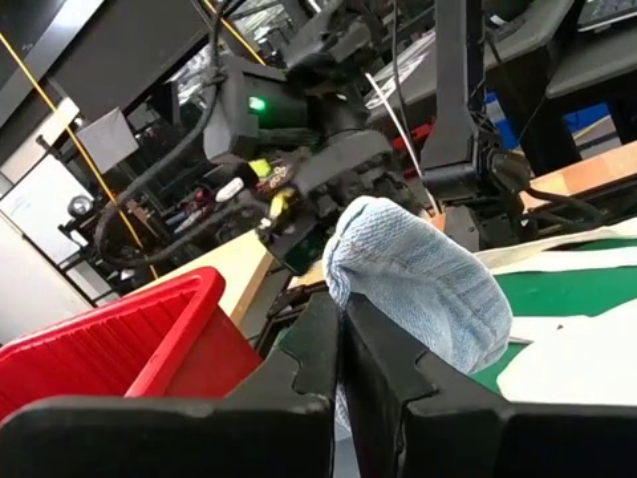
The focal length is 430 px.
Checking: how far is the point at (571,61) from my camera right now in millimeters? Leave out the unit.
672

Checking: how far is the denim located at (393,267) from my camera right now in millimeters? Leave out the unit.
116

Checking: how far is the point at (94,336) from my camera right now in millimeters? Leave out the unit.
453

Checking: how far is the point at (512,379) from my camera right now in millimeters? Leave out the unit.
351

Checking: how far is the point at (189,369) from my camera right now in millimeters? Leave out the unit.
294

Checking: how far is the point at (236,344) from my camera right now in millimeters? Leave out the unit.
355

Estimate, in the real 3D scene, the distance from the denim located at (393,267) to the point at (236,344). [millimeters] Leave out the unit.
268

